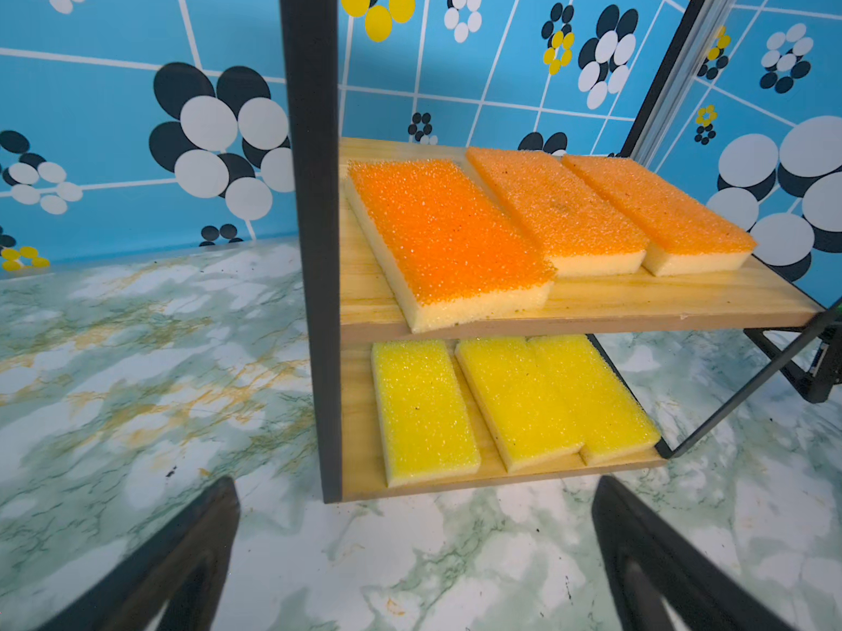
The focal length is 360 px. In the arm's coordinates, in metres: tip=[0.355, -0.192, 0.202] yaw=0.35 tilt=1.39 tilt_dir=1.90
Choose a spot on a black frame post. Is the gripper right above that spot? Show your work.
Black frame post: at (316, 239)
Spot straight below the gripper: below the picture
Error right in the picture: about -0.036 m
Error up in the picture: about 0.059 m
Picture right, in the arm's axes = (cos(yaw), sin(yaw)) = (cos(0.35), sin(0.35)) = (0.939, 0.343)
Picture up, in the arm's axes = (-sin(yaw), cos(yaw)) = (-0.343, 0.939)
Move = error right * picture right + error up * picture up = -0.036 * (0.939, 0.343) + 0.059 * (-0.343, 0.939) = (-0.054, 0.043) m
New position = tip + move = (0.355, -0.192) + (-0.054, 0.043) = (0.301, -0.149) m
Length of the move = sqrt((-0.054)^2 + 0.043^2) = 0.069 m
Lined up (within 0.02 m)? 0.069 >= 0.02, so no
